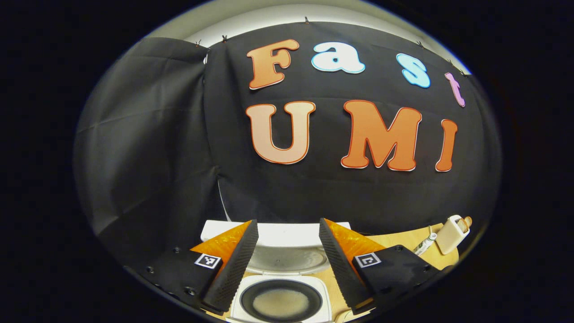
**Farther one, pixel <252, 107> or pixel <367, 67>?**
pixel <252, 107>

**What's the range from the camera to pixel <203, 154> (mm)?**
760

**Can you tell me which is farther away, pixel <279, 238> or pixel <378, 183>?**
pixel <378, 183>

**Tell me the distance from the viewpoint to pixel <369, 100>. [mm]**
467

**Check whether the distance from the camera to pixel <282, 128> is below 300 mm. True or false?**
false

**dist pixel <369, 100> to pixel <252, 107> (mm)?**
556

